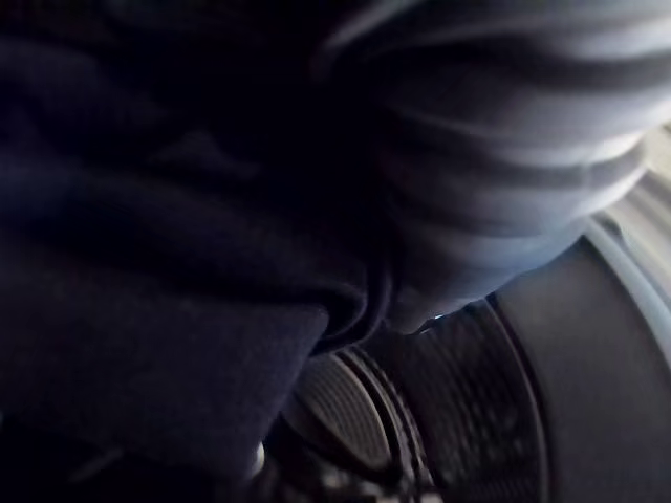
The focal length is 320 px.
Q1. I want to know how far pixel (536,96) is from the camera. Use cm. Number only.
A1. 4.8

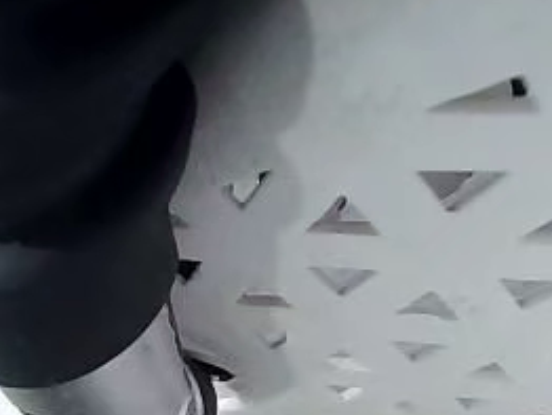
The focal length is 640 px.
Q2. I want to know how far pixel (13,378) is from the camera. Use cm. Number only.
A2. 7.8

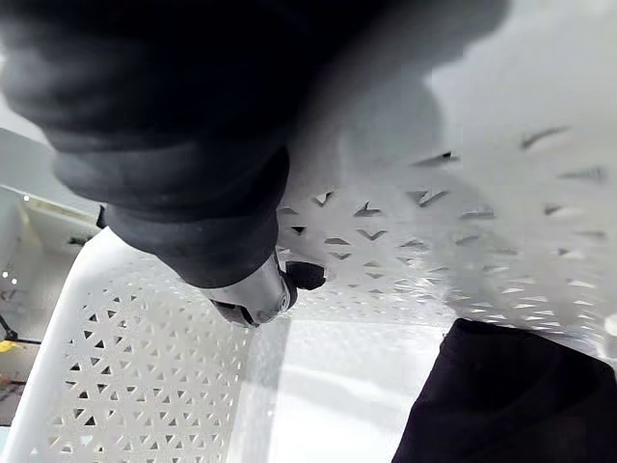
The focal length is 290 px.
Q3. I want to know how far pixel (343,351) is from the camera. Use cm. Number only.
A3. 23.3

